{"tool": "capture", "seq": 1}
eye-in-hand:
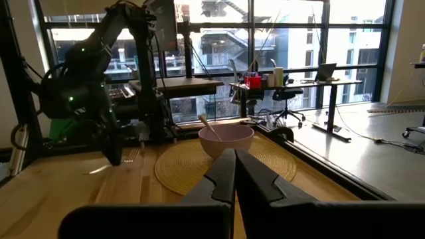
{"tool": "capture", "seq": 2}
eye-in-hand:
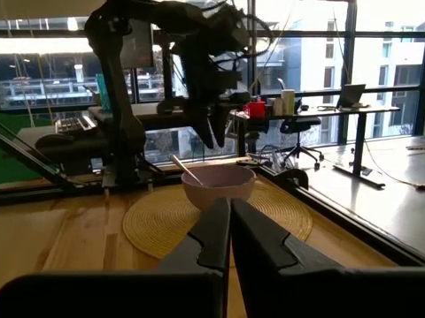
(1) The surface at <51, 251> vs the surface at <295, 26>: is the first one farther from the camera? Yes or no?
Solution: no
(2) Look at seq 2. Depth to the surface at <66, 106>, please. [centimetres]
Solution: 324 centimetres
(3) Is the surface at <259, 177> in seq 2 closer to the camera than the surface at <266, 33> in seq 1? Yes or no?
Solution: yes
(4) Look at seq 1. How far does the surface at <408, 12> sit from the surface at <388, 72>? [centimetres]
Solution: 109 centimetres
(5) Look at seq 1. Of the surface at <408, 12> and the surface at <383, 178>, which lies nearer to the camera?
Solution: the surface at <383, 178>
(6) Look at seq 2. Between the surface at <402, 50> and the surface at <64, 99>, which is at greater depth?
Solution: the surface at <402, 50>
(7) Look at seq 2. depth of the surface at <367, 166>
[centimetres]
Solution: 340 centimetres
